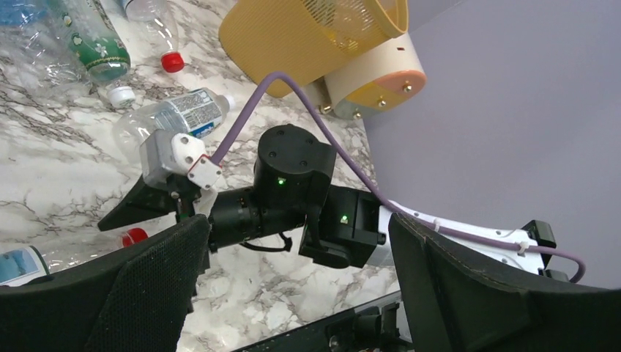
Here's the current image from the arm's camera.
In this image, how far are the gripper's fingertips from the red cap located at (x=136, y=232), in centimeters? 30.1
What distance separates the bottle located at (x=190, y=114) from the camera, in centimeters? 44.8
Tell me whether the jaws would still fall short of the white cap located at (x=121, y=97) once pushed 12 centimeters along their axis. yes
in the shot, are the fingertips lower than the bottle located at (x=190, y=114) yes
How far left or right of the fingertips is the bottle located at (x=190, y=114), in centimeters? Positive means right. -16.4
